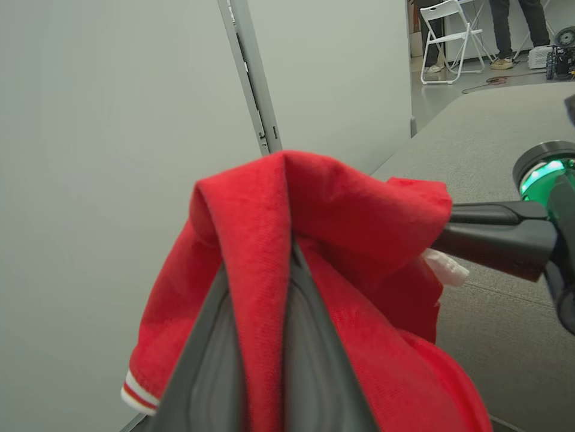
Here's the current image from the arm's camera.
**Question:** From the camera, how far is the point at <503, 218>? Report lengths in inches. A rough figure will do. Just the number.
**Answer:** 6

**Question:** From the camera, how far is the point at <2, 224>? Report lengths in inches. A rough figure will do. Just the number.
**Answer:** 15

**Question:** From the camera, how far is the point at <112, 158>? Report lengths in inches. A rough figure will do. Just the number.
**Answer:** 19

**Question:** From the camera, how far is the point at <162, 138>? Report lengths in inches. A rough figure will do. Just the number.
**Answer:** 22

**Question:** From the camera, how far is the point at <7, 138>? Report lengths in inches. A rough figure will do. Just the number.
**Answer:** 14

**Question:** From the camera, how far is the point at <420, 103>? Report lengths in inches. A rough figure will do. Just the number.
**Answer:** 111

